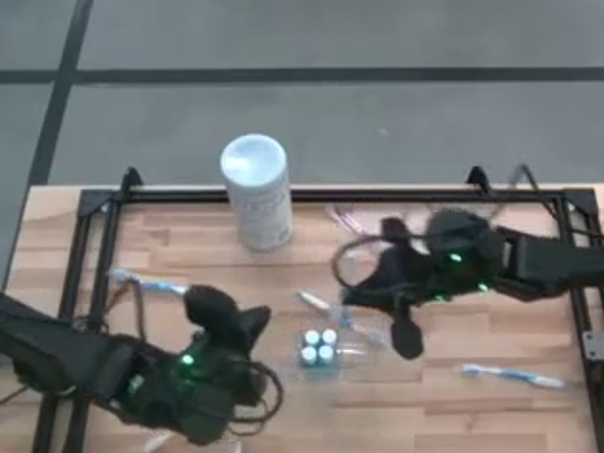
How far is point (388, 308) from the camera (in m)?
0.80
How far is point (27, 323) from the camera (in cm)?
63.9
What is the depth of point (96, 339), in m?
0.64
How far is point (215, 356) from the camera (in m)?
0.70
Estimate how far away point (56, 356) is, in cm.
63.2
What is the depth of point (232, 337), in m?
0.73
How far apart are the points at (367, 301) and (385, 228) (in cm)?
10.2
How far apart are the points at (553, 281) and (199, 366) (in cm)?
42.3
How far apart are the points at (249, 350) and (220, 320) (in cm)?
9.4
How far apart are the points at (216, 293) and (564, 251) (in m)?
0.41
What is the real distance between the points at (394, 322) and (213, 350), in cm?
22.9
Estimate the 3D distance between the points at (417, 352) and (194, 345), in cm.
28.3
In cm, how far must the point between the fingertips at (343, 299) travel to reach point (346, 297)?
1.1
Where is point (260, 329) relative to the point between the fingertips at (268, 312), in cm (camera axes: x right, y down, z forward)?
-0.9, 2.1, -1.4
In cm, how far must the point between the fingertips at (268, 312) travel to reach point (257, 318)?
3.5
